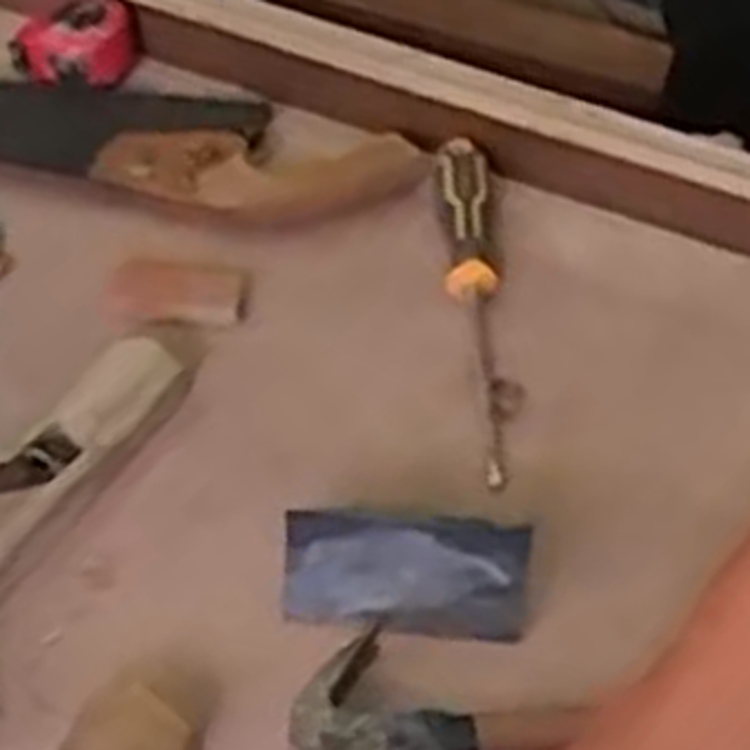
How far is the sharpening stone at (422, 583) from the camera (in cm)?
80.4
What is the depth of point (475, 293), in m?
0.91
